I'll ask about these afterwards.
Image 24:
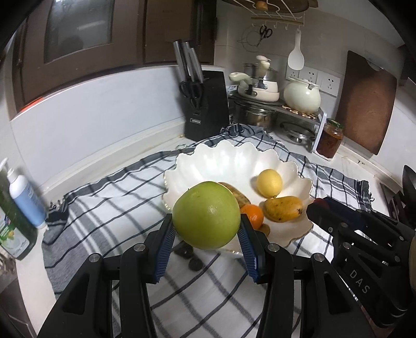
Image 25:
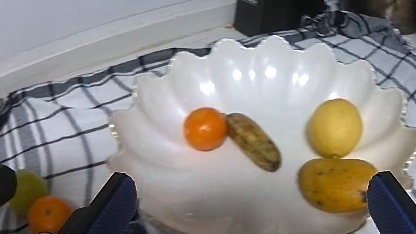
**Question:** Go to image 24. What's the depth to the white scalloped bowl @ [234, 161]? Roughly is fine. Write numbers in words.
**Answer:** Thirty-eight centimetres

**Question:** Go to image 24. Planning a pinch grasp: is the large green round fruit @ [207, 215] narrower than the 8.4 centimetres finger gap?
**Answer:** Yep

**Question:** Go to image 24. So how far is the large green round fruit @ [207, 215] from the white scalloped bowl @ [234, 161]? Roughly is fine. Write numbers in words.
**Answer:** Thirty-one centimetres

